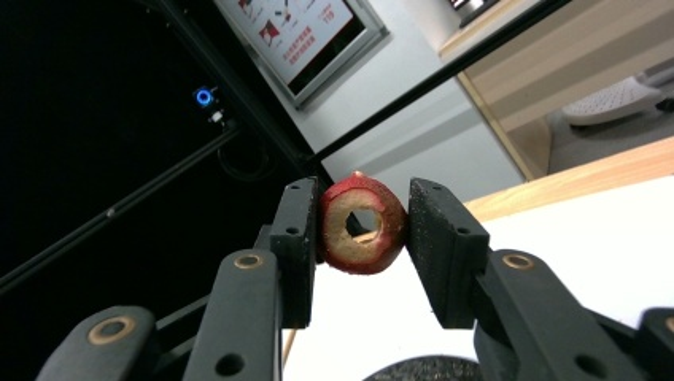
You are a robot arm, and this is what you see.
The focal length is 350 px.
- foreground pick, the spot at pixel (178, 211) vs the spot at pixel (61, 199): the spot at pixel (61, 199)
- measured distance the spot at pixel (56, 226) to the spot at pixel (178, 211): 15in
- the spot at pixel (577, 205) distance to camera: 13in
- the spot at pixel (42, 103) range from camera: 45in
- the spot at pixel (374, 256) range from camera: 4in
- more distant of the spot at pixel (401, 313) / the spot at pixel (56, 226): the spot at pixel (56, 226)
